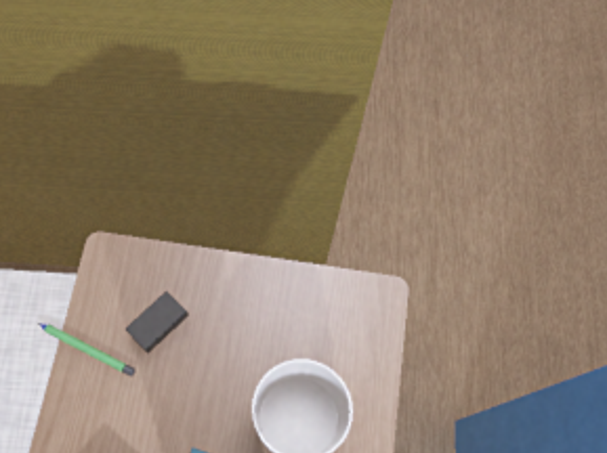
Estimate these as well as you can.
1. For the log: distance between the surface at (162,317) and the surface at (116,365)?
2.1 inches
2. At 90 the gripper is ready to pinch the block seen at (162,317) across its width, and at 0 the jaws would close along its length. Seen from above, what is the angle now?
46 deg
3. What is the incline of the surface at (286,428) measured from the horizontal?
0 deg
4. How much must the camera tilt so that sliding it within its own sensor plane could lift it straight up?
67 deg
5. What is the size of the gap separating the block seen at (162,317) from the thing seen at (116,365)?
0.6 inches
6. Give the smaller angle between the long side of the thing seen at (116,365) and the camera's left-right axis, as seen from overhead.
25 deg
